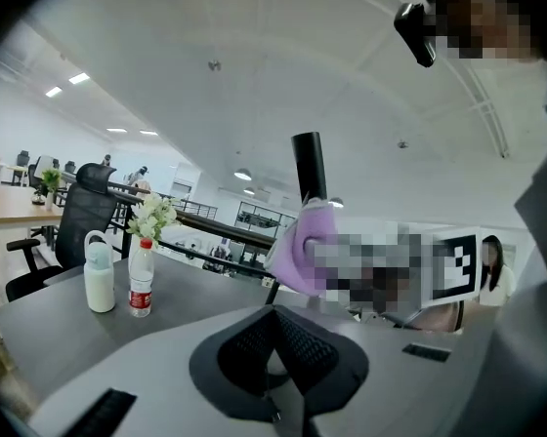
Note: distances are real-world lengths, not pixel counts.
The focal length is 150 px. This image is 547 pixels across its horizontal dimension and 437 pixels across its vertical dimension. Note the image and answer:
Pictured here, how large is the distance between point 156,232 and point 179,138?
11.287 feet

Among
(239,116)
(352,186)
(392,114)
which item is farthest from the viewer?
(352,186)

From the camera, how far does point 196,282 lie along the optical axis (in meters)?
0.59

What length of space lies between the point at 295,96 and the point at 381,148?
7.234ft

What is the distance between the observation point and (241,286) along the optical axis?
2.339 ft

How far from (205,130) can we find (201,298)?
400.8 cm

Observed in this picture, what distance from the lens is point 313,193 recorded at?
0.757ft

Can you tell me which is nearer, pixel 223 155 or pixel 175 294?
pixel 175 294

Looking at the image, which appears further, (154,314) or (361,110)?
(361,110)

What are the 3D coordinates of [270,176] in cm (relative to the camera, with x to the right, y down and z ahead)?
(-13.9, -170.7, 580.5)

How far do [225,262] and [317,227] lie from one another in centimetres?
83.5

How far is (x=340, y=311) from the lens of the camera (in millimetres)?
688

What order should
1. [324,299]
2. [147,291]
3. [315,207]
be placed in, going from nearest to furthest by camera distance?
[315,207] < [147,291] < [324,299]

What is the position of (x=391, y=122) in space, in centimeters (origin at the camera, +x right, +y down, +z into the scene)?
(217.5, -185.4, 206.3)

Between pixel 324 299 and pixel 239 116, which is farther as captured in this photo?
pixel 239 116

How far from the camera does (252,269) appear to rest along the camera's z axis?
913 mm

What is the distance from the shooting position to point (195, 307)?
0.42m

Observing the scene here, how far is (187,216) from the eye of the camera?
32.41 inches

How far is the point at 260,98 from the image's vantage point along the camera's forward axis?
2.56 meters

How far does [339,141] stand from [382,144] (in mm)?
986

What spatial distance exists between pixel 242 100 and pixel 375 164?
3542mm

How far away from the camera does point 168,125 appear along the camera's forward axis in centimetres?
226.6

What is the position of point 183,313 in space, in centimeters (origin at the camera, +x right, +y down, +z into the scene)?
(-29.2, 29.9, 37.2)
